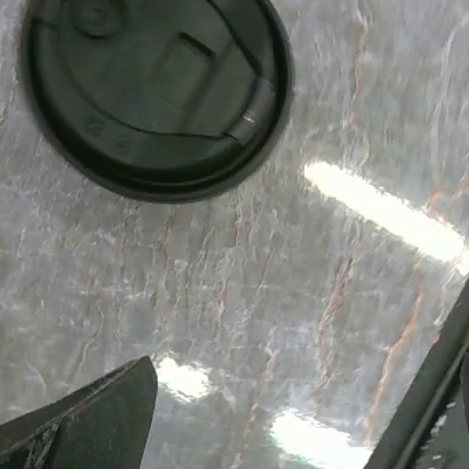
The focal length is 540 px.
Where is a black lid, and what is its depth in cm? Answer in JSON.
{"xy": [158, 74], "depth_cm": 16.7}
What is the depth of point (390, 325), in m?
0.294
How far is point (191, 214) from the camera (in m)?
0.274
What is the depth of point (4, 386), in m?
0.268
